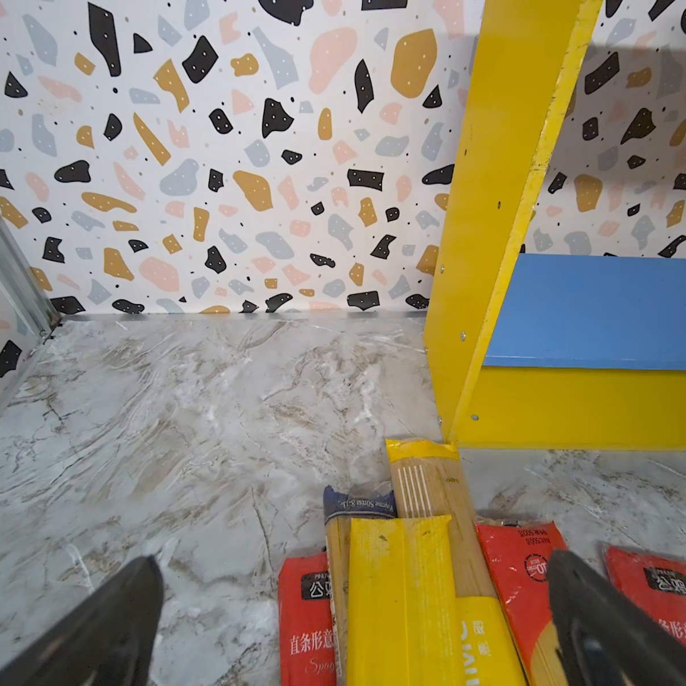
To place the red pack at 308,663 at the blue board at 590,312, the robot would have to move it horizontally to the right in the image.
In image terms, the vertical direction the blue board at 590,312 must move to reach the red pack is down.
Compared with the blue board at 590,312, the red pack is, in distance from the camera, closer.
